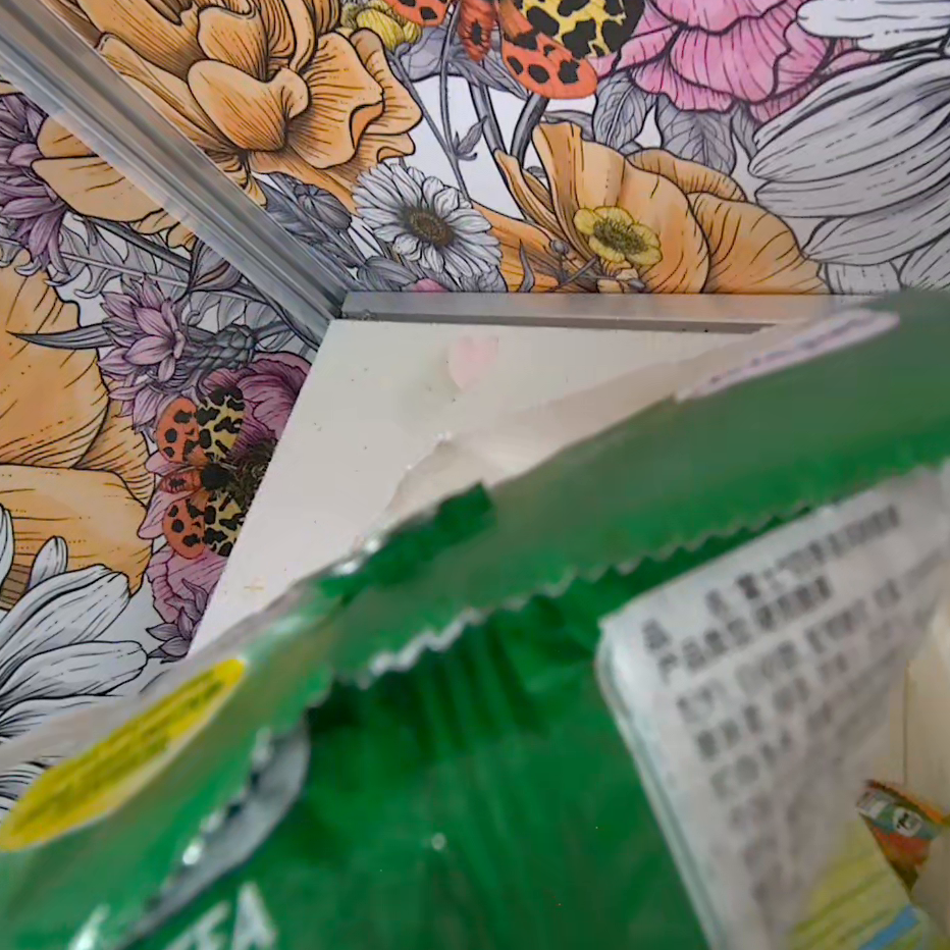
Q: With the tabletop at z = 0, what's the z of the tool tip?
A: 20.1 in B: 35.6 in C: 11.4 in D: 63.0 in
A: C: 11.4 in
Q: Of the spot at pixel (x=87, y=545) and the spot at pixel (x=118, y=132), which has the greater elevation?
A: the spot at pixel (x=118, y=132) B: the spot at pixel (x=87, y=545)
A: A: the spot at pixel (x=118, y=132)
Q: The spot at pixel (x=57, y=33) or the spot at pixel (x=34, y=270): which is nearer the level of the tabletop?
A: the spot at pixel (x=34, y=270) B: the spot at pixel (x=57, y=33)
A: A: the spot at pixel (x=34, y=270)
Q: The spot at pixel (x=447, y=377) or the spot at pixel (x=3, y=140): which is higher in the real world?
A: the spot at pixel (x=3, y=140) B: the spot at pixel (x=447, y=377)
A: A: the spot at pixel (x=3, y=140)
